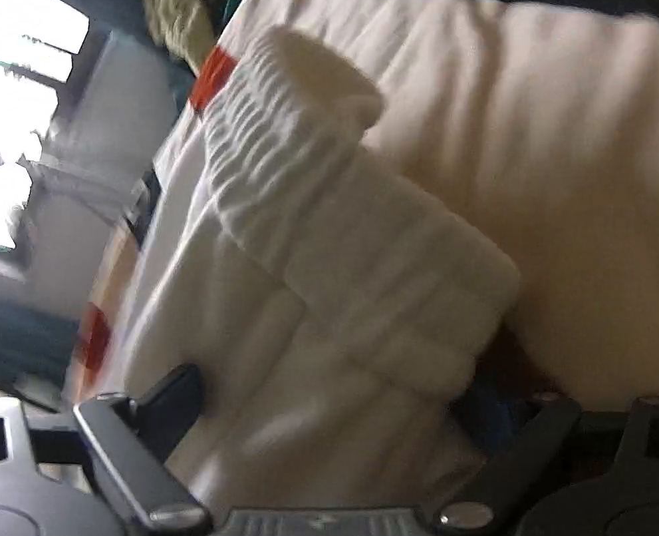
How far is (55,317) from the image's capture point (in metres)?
1.936

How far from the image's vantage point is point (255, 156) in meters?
0.123

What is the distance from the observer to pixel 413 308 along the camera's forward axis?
0.115 m

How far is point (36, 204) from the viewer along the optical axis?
1710 millimetres

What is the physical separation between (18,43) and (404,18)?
188.9cm

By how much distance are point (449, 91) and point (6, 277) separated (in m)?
2.137

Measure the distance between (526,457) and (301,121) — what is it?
0.089m

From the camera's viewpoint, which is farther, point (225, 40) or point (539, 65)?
point (225, 40)

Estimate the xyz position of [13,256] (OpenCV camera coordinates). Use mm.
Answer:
(-1362, -45, 1831)

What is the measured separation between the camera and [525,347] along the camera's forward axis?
14.5 centimetres

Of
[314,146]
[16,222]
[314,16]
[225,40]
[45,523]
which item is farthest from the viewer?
[16,222]

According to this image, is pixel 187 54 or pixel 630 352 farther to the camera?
pixel 187 54

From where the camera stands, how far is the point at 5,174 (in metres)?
1.730

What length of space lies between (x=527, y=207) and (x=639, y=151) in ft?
0.149

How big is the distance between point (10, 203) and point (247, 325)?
2144 millimetres

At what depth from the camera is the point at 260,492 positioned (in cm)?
12.4

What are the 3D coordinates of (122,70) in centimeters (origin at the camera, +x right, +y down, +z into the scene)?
(-74.9, -70.8, 158.2)

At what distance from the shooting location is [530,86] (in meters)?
0.175

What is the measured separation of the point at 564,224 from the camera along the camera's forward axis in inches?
5.72

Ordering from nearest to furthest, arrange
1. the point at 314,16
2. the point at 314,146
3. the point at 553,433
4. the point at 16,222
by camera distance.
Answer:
the point at 553,433, the point at 314,146, the point at 314,16, the point at 16,222

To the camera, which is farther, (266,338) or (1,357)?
(1,357)

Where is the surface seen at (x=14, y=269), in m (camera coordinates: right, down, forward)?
(-1.353, 0.015, 1.825)

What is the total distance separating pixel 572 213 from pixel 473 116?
0.073 meters
